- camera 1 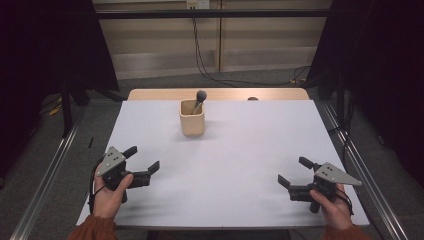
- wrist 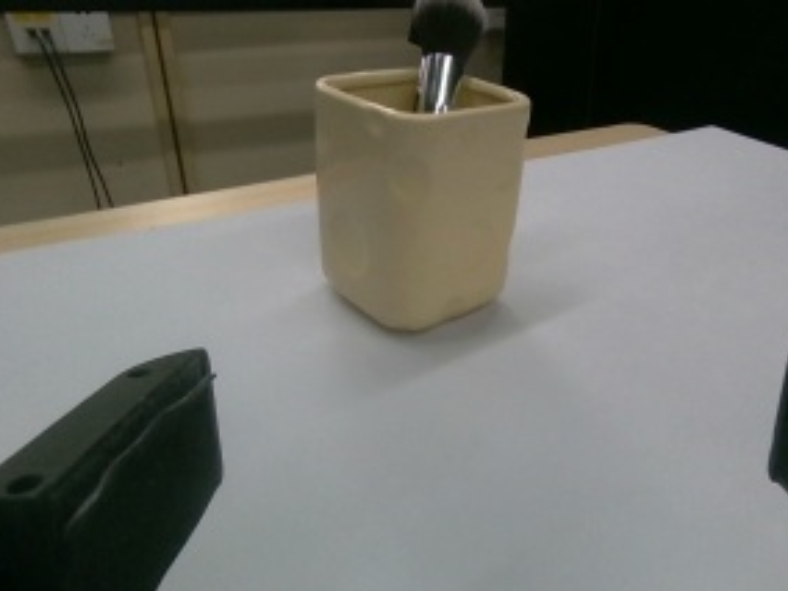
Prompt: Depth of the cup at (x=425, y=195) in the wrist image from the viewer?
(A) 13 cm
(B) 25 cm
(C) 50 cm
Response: (B)

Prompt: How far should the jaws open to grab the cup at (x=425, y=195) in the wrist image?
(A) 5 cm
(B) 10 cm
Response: (B)

